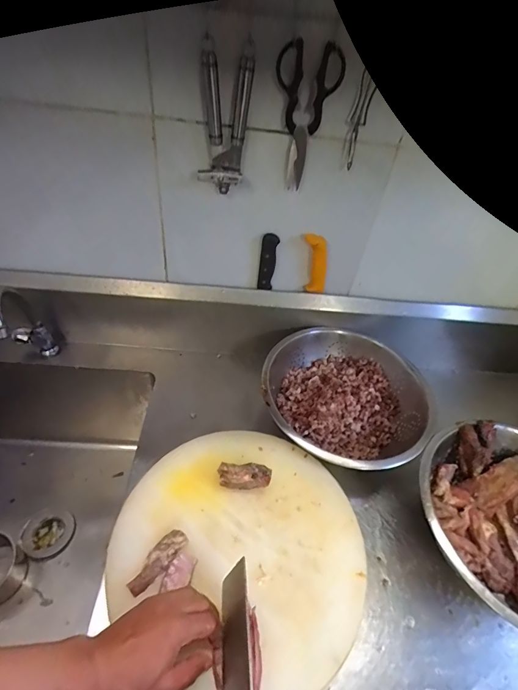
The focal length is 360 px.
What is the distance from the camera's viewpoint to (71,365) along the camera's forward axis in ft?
2.75

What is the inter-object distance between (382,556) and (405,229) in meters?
0.66

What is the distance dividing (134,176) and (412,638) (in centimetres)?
84.3

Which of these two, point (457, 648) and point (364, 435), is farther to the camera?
point (364, 435)

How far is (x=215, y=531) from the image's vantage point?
538mm

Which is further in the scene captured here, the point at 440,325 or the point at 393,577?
the point at 440,325

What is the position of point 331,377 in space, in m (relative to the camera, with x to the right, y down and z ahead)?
(0.153, 0.069, 0.748)

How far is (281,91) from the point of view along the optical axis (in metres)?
0.51

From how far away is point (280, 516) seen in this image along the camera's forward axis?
55.9 centimetres

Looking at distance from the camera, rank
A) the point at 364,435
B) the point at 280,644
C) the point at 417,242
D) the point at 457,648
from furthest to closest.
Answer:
the point at 417,242
the point at 364,435
the point at 457,648
the point at 280,644

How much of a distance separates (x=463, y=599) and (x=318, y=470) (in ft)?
0.99

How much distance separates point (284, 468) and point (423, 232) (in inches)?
23.63

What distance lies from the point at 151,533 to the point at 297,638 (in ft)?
0.78

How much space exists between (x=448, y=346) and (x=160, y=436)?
2.358 ft

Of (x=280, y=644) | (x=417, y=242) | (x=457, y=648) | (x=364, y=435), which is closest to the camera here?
(x=280, y=644)

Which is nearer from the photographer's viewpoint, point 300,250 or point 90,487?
point 300,250

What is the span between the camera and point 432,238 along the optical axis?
80.9cm

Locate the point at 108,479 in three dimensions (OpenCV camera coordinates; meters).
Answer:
(-0.427, 0.382, 1.009)

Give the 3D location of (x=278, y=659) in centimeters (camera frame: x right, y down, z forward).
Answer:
(2.4, 38.8, 44.0)

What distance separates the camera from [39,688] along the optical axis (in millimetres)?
319

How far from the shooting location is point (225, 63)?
1.573ft

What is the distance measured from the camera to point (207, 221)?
74.2 centimetres

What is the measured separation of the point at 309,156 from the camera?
0.58 meters
